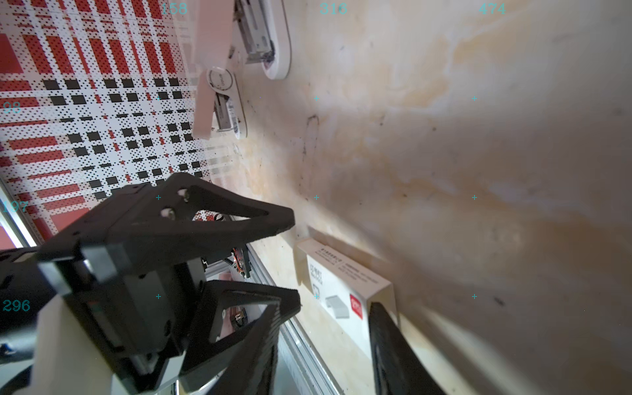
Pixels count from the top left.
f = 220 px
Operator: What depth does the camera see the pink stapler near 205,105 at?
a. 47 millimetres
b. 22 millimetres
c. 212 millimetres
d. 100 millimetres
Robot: c
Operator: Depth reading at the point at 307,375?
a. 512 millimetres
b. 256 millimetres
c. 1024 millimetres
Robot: b
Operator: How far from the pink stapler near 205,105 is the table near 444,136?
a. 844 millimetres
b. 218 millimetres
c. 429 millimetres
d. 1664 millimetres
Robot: b
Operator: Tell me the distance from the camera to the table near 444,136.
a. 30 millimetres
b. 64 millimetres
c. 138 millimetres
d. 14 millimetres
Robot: b
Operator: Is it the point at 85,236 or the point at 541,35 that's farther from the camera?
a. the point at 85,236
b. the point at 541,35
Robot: a
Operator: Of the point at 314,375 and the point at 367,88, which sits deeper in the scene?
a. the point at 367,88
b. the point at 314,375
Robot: b
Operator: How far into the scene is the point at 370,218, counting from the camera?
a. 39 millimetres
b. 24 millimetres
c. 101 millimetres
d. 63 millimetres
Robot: c
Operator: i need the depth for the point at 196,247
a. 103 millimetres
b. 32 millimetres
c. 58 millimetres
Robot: a
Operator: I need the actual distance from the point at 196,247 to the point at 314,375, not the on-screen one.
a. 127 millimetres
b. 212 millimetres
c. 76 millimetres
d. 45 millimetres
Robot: b
